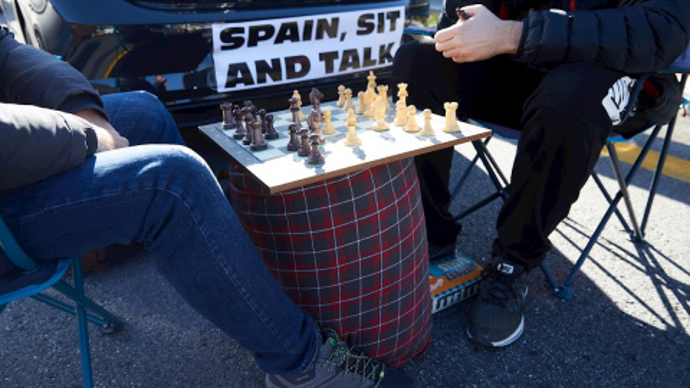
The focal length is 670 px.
(1) check: width of the sneaker at pixel (499, 305) < 30 cm? (yes/no)
Solution: yes
(2) Quick check: width of the black trousers at pixel (542, 141)? Report lengths in centimeters. Reply in plain English.
Solution: Approximately 50 cm.
(3) What's the 3D distance the sneaker at pixel (499, 305) to the cardboard box at pixel (453, 280)? Report lengths in centimeters. Reply in plain English.
Solution: About 15 cm.
(4) In terms of depth, which comes first from the camera: the cardboard box at pixel (453, 280) or the chess board at pixel (335, 148)? Reply in plain English.
Solution: It's the chess board.
